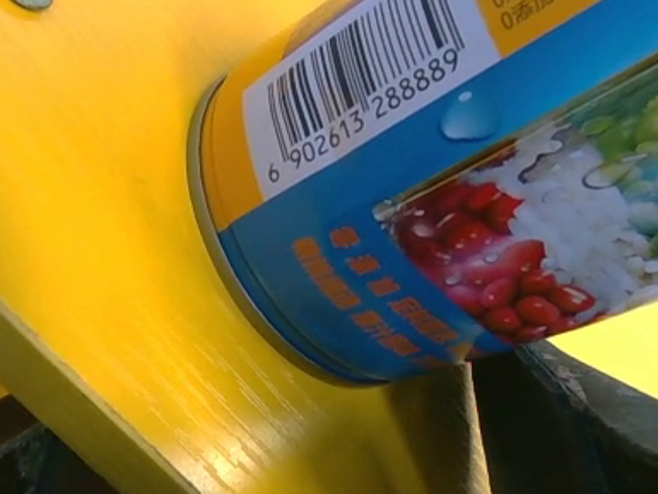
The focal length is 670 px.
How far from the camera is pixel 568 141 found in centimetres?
7.4

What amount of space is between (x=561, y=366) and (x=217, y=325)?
0.052m

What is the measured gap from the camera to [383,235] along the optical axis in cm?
8.7

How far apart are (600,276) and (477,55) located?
0.106ft

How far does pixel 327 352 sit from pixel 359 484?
2.1 cm

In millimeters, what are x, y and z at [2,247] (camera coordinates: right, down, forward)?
(-37, 0, 75)

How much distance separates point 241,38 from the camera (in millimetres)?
125

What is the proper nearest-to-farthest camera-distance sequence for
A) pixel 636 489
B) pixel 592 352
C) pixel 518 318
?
pixel 636 489, pixel 518 318, pixel 592 352

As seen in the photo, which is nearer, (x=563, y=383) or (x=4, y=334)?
(x=4, y=334)

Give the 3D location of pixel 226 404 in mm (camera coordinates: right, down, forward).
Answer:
(-14, 21, 90)

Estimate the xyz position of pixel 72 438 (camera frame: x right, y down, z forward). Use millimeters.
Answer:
(-31, 23, 81)

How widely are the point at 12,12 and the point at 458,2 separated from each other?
0.192 feet

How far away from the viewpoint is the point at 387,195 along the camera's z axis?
0.276ft

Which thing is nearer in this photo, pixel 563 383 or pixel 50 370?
pixel 50 370

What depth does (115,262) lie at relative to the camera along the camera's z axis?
86 mm

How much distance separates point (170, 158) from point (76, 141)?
1.5cm

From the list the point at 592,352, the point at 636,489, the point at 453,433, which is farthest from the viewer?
the point at 592,352

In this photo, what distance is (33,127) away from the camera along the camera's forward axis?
0.276ft

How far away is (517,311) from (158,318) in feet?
0.156

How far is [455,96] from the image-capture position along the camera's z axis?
0.251ft

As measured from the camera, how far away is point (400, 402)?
0.118 m

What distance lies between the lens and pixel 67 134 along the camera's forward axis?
8.8 centimetres
